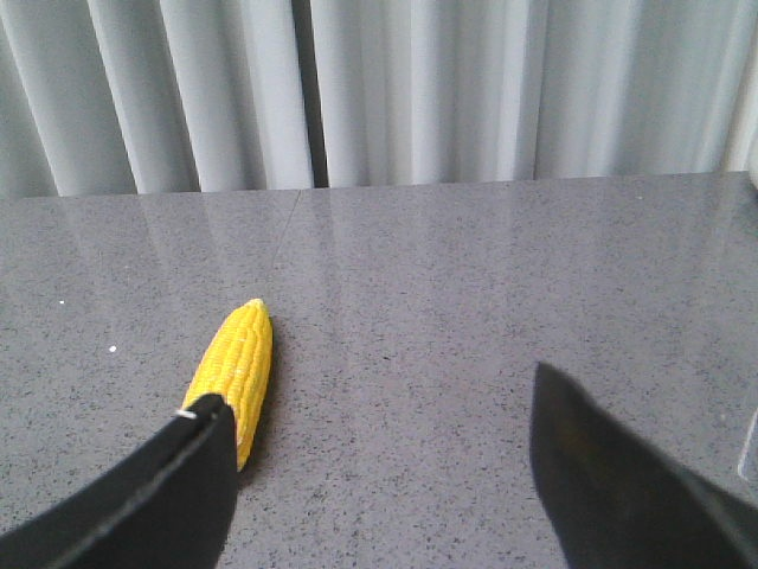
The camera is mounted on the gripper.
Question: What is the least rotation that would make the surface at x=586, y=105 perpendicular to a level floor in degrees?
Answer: 2

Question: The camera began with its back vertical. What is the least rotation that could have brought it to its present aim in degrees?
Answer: 32

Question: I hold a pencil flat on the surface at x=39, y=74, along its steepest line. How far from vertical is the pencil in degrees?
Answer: 3

